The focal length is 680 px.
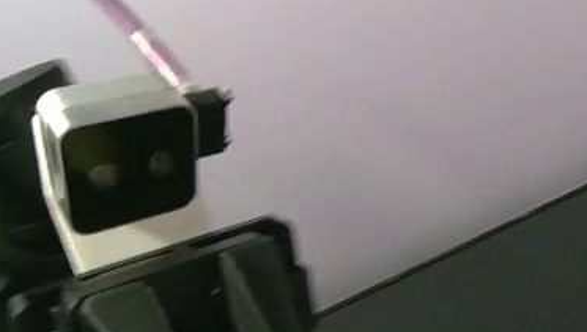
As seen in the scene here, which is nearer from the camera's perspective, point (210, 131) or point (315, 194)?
point (210, 131)

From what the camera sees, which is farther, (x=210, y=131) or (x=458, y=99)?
(x=458, y=99)

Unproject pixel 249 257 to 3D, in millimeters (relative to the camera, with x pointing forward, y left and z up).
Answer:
(233, 14, -31)

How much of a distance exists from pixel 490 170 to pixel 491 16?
7.70 inches

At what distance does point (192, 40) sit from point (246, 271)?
1.637 ft

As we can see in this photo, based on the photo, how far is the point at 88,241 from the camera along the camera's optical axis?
23.8 centimetres

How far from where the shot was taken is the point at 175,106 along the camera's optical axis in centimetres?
21.3

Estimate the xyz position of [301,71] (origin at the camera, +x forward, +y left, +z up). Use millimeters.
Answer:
(734, -11, 100)

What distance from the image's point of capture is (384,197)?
31.96 inches

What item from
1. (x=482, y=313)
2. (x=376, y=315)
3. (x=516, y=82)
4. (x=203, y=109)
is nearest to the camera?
(x=203, y=109)

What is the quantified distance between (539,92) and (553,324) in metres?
0.318

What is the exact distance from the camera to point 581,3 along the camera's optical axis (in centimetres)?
80.1

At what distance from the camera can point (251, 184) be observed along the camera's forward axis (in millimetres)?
760

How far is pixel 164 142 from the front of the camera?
217 millimetres

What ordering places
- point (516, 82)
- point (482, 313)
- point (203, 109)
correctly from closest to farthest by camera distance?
point (203, 109), point (482, 313), point (516, 82)

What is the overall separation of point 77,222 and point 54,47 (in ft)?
1.646

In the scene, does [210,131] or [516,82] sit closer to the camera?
[210,131]

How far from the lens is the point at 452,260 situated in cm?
78.4

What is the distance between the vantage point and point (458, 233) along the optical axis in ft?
2.822

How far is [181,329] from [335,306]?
22.32 inches

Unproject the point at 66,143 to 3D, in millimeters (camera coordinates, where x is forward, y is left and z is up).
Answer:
(202, 62, 6)

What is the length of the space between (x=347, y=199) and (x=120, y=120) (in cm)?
60.6

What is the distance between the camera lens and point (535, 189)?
0.873 m
